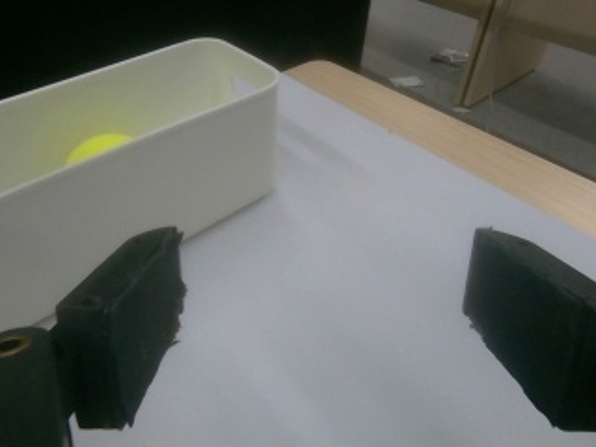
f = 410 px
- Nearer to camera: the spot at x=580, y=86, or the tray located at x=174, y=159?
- I'd say the tray located at x=174, y=159.
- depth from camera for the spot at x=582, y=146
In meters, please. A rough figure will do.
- Approximately 1.49 m.
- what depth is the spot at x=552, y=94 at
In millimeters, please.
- It's about 1746 mm away.
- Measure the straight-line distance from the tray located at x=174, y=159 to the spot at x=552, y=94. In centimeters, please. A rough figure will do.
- Estimated: 197 cm.
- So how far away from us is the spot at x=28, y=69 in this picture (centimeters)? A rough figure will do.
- Roughly 101 cm.
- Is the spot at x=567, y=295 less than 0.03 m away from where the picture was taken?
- nope
